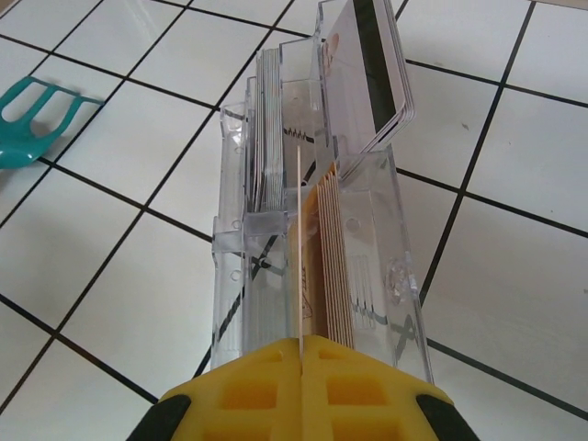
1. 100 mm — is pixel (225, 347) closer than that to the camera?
no
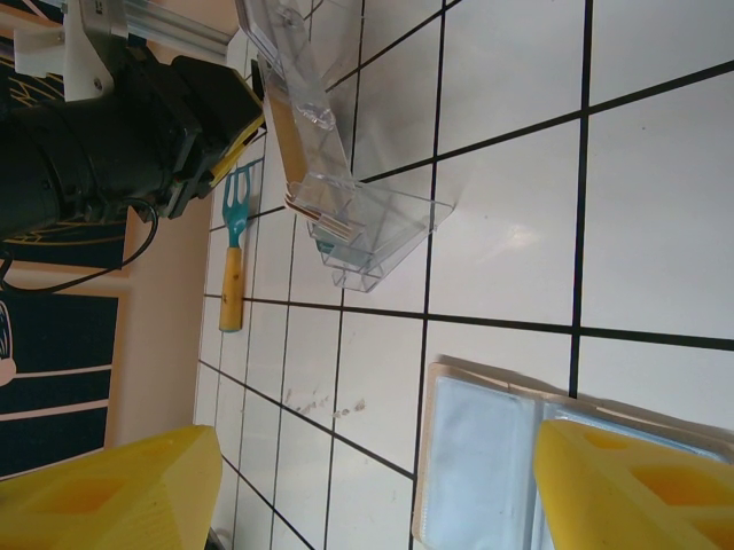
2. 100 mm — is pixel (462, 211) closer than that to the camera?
no
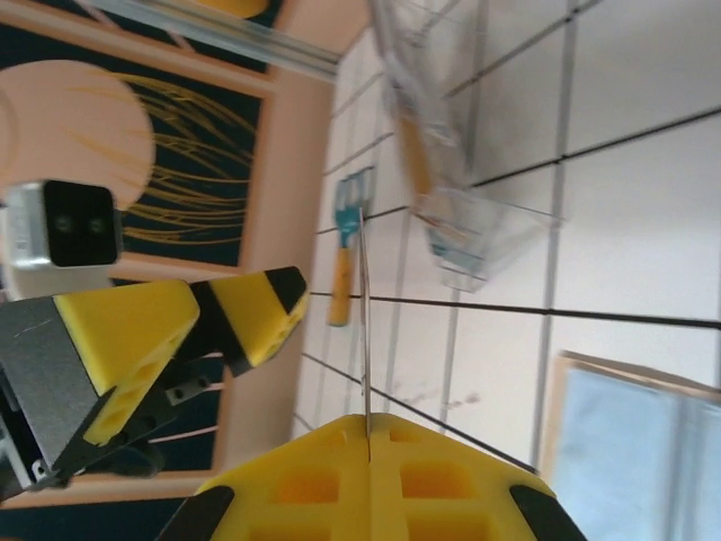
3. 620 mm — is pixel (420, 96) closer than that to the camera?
yes
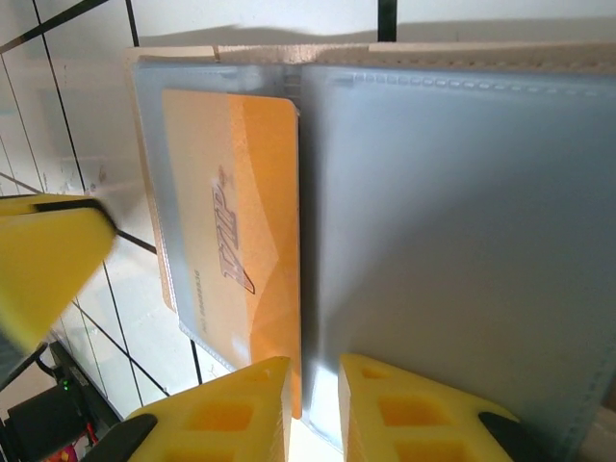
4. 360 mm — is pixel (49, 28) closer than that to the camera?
yes
